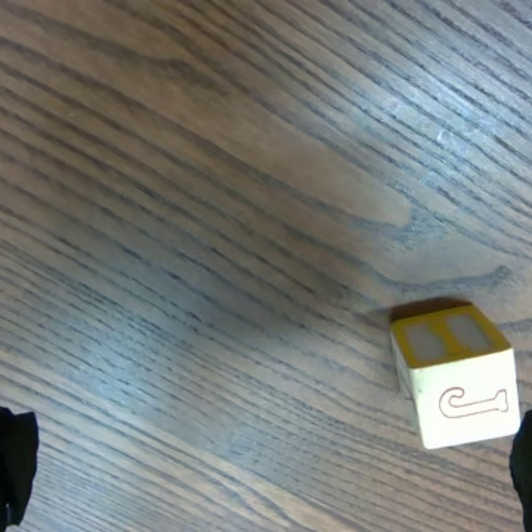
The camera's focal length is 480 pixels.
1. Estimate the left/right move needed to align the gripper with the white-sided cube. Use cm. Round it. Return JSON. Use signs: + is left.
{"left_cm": -6}
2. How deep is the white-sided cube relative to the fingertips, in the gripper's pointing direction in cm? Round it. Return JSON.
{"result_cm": 4}
